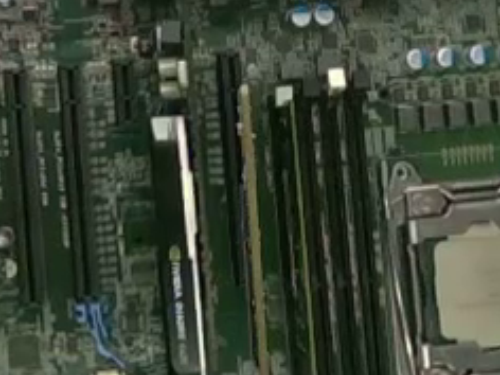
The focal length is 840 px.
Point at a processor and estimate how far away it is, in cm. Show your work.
Location: (488, 287)
Opposite edges: (483, 226), (494, 346)
Apparent size = √((494 − 483)² + (346 − 226)²) = 121 px
Physical size ≈ 4.8 cm
Depth = focal length × physical size / apparent size = 840 × 4.8 / 121 = 33.3 cm
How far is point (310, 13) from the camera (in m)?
0.329
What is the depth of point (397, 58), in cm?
34.1
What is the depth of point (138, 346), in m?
0.323
